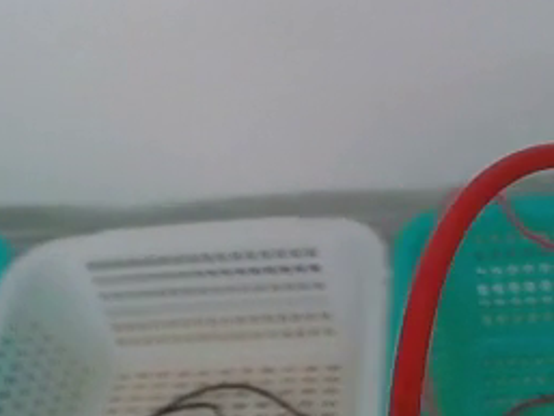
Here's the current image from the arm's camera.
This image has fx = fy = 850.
distance camera the surface at 552,294
Use a full sentence.
Seen from the camera, the surface at 552,294 lies at a depth of 560 millimetres.
How far away from the viewer does the surface at 358,119 sit? Use a full sentence.
The surface at 358,119 has a depth from the camera of 629 millimetres.
Find out if the surface at 244,268 is farther than 300 millimetres from the camera
Yes
